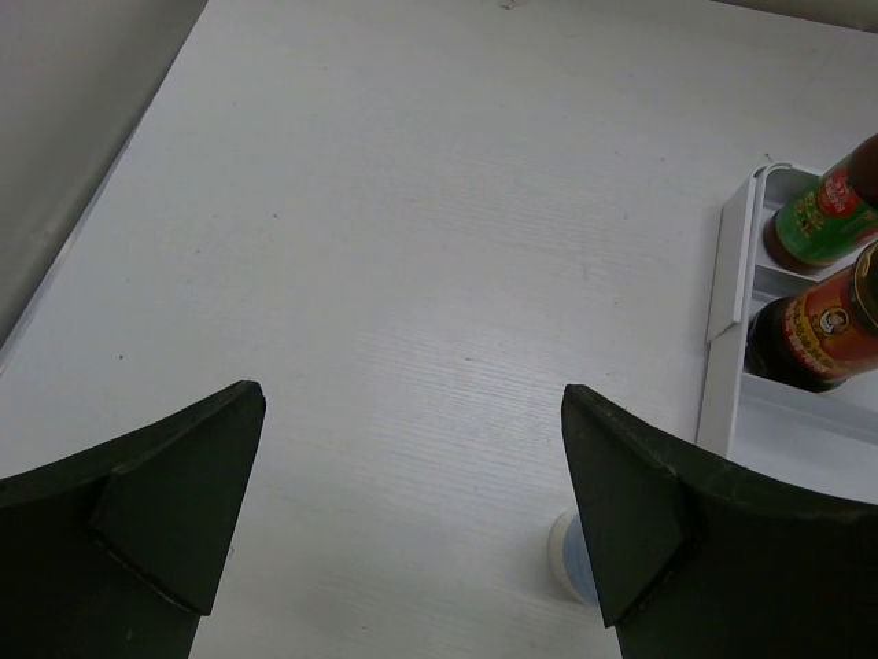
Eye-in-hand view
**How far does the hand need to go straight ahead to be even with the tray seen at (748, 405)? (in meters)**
Estimated 0.110 meters.

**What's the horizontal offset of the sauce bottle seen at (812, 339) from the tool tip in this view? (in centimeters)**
It's 22.9 centimeters to the right.

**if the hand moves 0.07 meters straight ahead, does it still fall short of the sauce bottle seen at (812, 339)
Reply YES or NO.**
YES

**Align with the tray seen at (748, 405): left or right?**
I'd say right.

